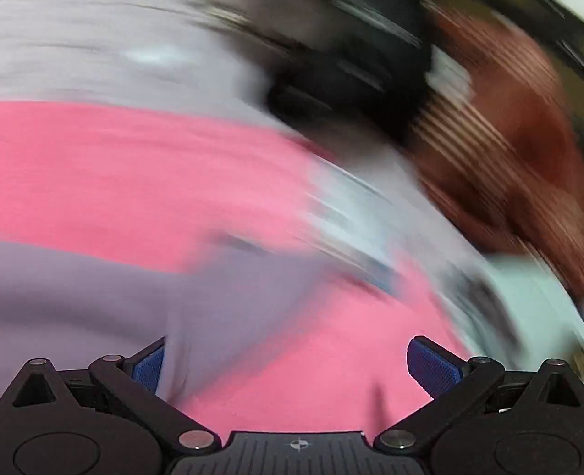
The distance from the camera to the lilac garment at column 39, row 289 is 12 centimetres.
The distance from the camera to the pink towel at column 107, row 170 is 19 centimetres.
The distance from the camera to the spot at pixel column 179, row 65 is 33 centimetres.
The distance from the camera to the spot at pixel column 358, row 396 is 16 centimetres.
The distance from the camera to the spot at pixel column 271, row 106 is 34 centimetres.
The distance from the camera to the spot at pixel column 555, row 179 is 37 centimetres.
